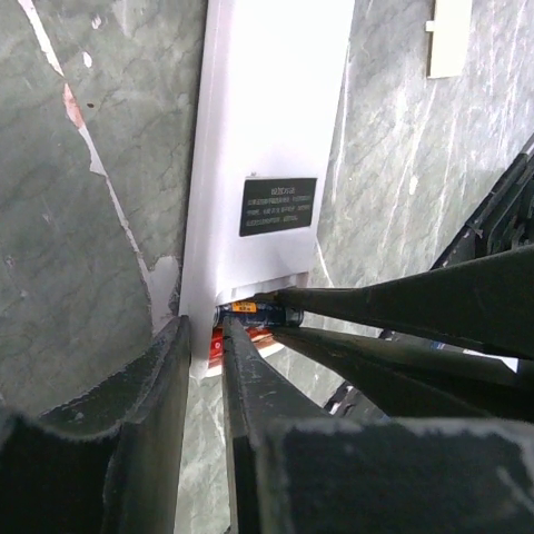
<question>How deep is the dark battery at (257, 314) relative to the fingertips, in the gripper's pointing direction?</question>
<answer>0.011 m.</answer>
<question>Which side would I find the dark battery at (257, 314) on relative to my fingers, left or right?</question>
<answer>Right.</answer>
